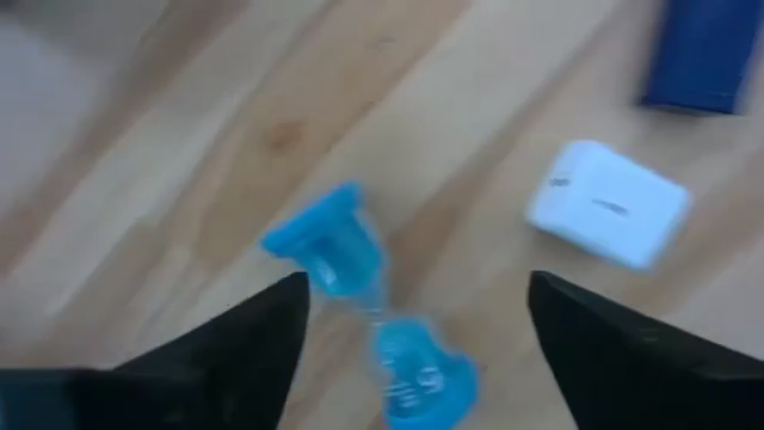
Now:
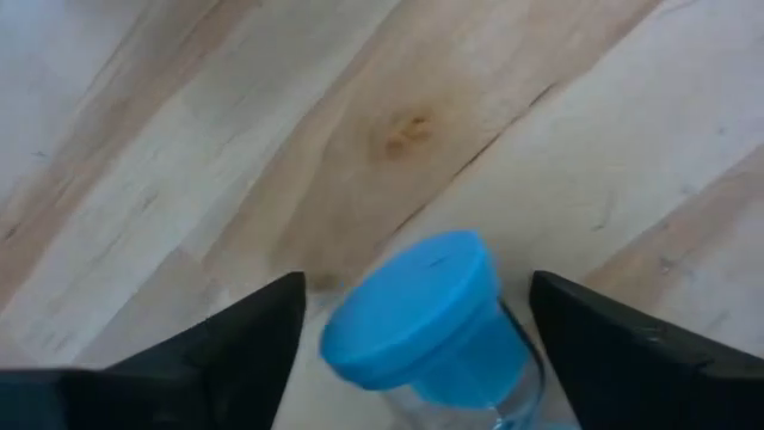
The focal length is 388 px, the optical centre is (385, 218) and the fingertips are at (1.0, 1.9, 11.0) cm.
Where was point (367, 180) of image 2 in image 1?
[265, 164]
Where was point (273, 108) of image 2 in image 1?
[204, 122]
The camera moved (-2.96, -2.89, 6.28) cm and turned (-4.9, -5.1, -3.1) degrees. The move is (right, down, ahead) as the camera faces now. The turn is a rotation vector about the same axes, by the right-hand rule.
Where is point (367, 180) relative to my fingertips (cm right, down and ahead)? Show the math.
In image 1: (265, 164)
Lens distortion: small
Without the rotation = (265, 164) rotated by (4.9, 5.1, 3.1) degrees = (304, 126)
Parallax in x = 304 - 367 = -63 px
Pixels from centre = 304 - 385 = -81 px
Depth = (focal length * move right - pixels from centre * move ahead) / parallax = (388 * (-2.96) - (-81) * 6.28) / (-63) = (-1148.48 - (-508.68)) / (-63) = -639.8 / (-63) = 10.2 cm
Right of the camera = (x - centre x) * depth / focal length = (367 - 385) * 10.2 / 388 = -0.5 cm
Down from the camera = (y - centre y) * depth / focal length = (180 - 218) * 10.2 / 388 = -1.0 cm
From the fingertips = (right, down, depth) - fingertips = (-0.5, -1.0, 10.2) - (1.0, 1.9, 11.0) = (-1.5, -2.9, -0.8) cm
Between the fingers? no
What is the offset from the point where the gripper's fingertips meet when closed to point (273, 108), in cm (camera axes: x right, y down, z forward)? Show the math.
In image 1: (204, 122)
Lens distortion: small
Without the rotation = (204, 122) rotated by (4.9, 5.1, 3.1) degrees = (247, 81)
Parallax in y = 81 - 108 = -27 px
Pixels from centre = 81 - 218 = -137 px
Depth = (focal length * move down - pixels from centre * move ahead) / parallax = (388 * (-2.89) - (-137) * 6.28) / (-27) = (-1121.32 - (-860.36)) / (-27) = -260.96 / (-27) = 9.7 cm
Right of the camera = (x - centre x) * depth / focal length = (273 - 385) * 9.7 / 388 = -2.8 cm
Down from the camera = (y - centre y) * depth / focal length = (108 - 218) * 9.7 / 388 = -2.8 cm
From the fingertips = (right, down, depth) - fingertips = (-2.8, -2.8, 9.7) - (1.0, 1.9, 11.0) = (-3.8, -4.7, -1.3) cm
Between the fingers? no
